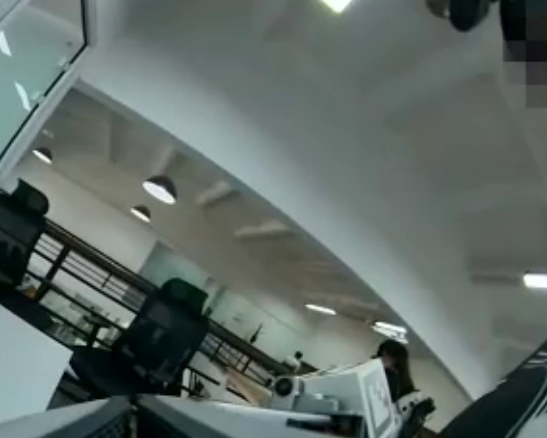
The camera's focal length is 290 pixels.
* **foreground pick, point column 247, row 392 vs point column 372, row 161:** point column 247, row 392
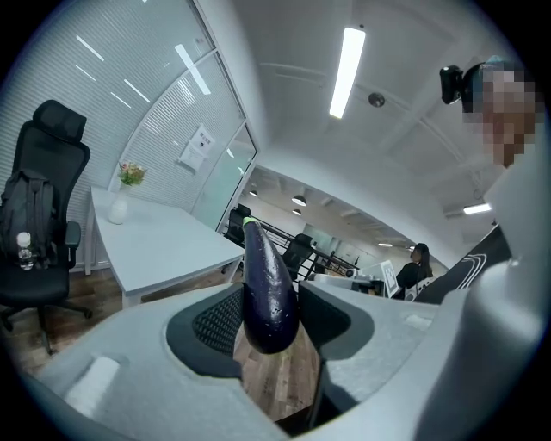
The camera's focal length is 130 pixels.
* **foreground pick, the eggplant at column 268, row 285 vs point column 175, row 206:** the eggplant at column 268, row 285
